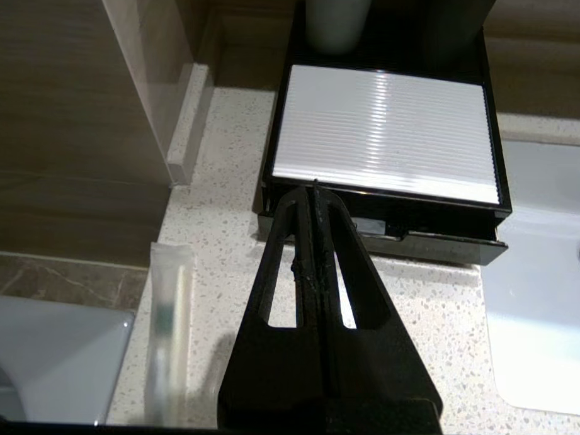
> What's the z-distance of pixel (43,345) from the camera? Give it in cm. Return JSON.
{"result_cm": 56.2}
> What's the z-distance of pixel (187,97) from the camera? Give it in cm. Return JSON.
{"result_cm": 43.6}
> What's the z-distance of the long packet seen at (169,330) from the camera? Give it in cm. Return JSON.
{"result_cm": 34.2}
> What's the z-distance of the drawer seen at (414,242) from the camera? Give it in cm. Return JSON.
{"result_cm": 35.7}
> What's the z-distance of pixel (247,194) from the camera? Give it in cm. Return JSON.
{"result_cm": 42.7}
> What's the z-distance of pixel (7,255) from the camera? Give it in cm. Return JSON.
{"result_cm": 64.8}
